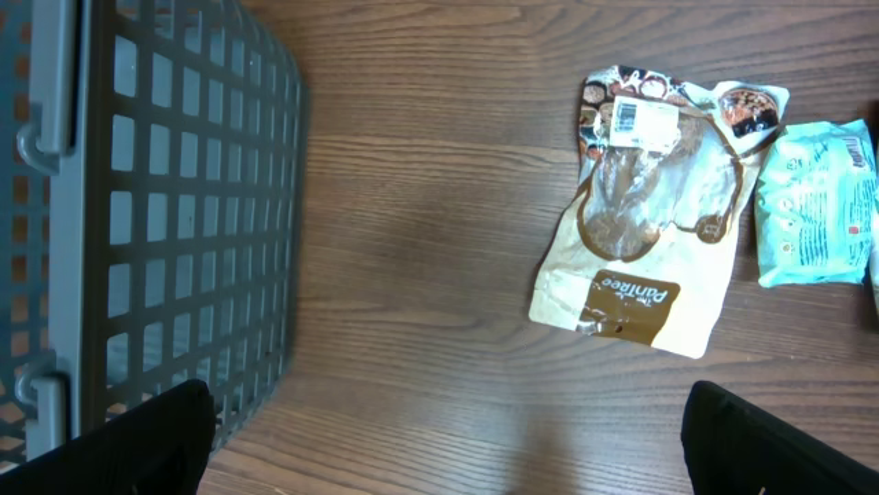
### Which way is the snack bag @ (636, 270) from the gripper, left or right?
right

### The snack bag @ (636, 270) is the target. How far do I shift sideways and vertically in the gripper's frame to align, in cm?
16 centimeters to the right, 11 centimeters down

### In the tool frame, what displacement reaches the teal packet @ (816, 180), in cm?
29 centimeters to the right, 3 centimeters down, 26 centimeters forward

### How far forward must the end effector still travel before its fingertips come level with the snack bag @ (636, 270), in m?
0.25 meters

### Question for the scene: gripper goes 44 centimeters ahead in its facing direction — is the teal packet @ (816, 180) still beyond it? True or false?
false

